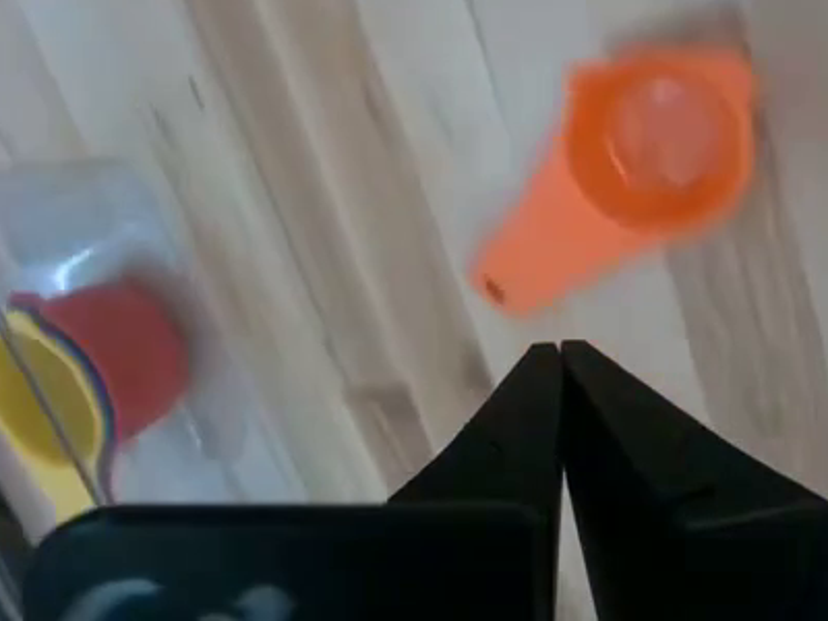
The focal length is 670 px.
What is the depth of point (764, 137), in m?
0.23
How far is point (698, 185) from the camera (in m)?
0.22
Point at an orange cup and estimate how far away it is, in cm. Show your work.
Pixel: (640, 179)
Edges: (567, 85), (646, 249)
Size in the image = √((646 − 567)² + (249 − 85)²) = 182 px
Actual size ≈ 5.9 cm
Depth = focal length × actual size / size in the image = 670 × 5.9 / 182 = 21.7 cm
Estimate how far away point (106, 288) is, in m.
0.33
